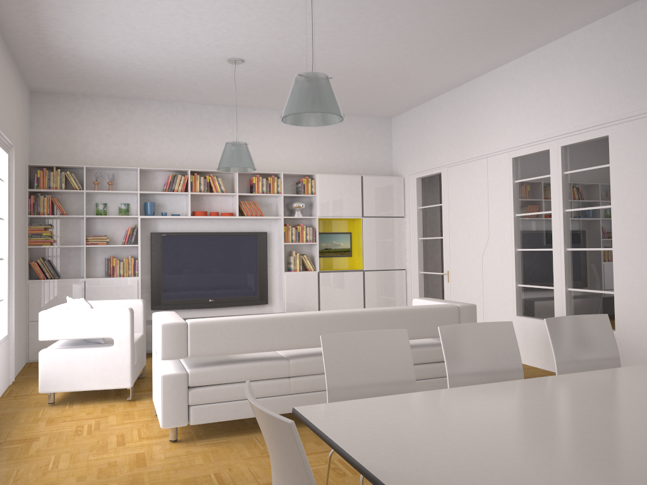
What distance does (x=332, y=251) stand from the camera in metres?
8.76

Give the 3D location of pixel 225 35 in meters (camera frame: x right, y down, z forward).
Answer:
(-0.98, -1.96, 5.61)

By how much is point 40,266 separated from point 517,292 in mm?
5956

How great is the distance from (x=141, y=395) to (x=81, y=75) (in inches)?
155

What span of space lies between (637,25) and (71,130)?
675 centimetres

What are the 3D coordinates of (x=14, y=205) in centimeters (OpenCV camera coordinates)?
(-324, -26, 587)

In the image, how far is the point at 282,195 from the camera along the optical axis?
8219 millimetres

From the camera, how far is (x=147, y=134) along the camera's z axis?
7930mm

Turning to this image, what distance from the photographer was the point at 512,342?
3060 millimetres

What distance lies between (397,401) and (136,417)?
303 centimetres

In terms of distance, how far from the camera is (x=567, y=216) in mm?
5816

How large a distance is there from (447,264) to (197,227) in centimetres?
358

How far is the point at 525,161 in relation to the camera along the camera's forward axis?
6400 mm

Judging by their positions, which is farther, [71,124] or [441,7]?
[71,124]

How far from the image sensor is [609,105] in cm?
527

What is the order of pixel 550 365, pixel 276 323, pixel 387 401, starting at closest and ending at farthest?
pixel 387 401
pixel 276 323
pixel 550 365

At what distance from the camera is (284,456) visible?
147 centimetres

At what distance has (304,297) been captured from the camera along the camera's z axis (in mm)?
8258

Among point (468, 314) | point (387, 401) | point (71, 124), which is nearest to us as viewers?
point (387, 401)

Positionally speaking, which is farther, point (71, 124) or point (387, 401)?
point (71, 124)

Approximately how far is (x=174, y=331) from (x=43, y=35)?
3.55 m

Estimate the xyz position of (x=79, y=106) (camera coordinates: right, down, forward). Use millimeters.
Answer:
(-3315, -1693, 7624)
